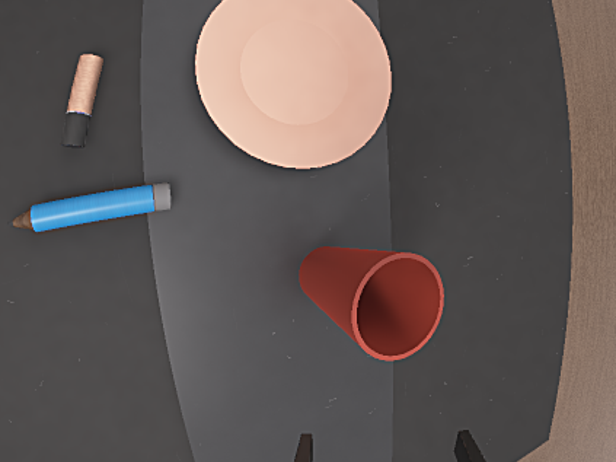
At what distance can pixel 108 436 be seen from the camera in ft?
0.90

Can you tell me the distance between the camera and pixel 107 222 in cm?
26.8

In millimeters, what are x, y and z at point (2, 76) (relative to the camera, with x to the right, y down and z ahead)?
(-228, -121, 226)

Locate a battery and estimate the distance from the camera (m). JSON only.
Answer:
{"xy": [82, 101], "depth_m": 0.238}

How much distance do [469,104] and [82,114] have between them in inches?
13.83

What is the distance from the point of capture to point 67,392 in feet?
0.86

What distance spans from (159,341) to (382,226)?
210mm

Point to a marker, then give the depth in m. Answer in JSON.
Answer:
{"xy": [95, 207], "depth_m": 0.245}

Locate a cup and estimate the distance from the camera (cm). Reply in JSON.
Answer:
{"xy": [385, 302], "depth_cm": 28.7}

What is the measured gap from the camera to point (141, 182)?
275 mm

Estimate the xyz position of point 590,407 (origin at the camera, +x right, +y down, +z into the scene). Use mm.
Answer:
(1717, 1036, 1839)

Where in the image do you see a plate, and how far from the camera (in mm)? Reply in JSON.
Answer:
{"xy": [293, 72], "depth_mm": 303}

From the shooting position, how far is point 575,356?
1.67 metres

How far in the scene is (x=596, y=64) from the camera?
154.9 cm

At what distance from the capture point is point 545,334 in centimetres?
46.5

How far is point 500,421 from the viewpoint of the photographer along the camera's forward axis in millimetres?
450

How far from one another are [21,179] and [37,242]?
47 mm
